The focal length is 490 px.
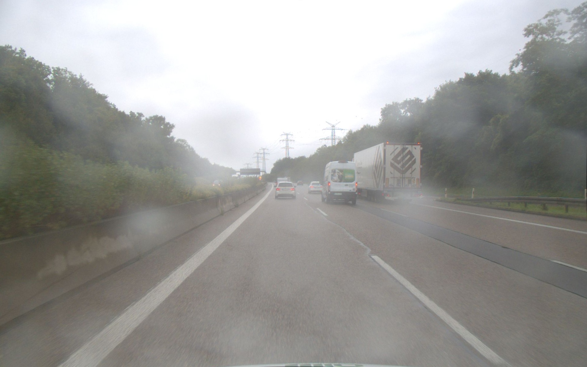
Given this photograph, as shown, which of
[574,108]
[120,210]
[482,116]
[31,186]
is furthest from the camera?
[482,116]

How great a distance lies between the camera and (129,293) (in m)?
6.62

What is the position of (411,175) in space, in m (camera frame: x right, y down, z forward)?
(7.37, -0.35, 32.14)

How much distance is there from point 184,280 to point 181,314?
6.64ft

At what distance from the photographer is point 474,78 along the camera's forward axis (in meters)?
62.3

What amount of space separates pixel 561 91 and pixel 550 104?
125 inches

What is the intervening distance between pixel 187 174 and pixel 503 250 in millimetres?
9296

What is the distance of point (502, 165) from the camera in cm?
5371

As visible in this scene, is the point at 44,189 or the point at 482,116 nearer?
the point at 44,189

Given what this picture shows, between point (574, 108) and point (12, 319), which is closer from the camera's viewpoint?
point (12, 319)

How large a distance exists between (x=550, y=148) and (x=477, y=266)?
39293 mm

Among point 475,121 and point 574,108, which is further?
point 475,121

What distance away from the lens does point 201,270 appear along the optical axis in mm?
8575

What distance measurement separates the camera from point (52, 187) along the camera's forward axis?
245 inches

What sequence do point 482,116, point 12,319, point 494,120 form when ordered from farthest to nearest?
point 482,116, point 494,120, point 12,319

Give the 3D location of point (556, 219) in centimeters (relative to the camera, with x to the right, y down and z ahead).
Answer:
(1068, 154, 2038)

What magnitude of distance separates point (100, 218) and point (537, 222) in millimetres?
16246

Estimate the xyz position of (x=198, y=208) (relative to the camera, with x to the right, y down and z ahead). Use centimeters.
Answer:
(-339, 91, 1680)

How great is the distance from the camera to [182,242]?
12.1 meters

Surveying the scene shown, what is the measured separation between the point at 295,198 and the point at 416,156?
1136cm

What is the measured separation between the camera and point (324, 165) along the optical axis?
3152 cm

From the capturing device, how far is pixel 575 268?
8.88 m

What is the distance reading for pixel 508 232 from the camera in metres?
15.3
